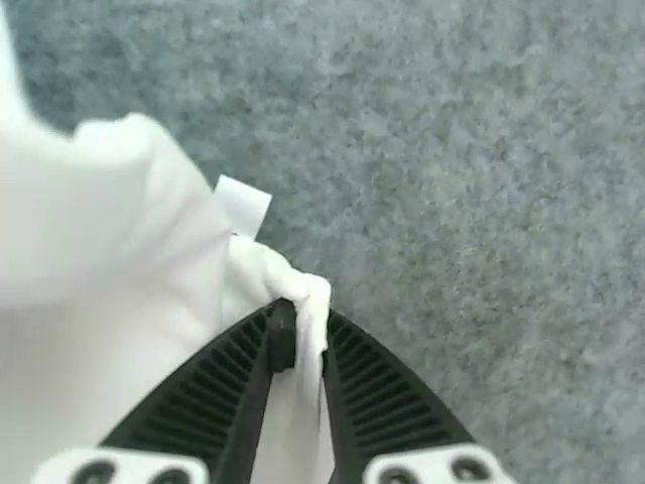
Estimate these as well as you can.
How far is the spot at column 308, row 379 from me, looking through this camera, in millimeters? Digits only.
123
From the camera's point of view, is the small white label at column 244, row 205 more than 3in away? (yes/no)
yes
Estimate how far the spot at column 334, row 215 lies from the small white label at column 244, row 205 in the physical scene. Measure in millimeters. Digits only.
27
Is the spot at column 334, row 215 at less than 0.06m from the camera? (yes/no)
no
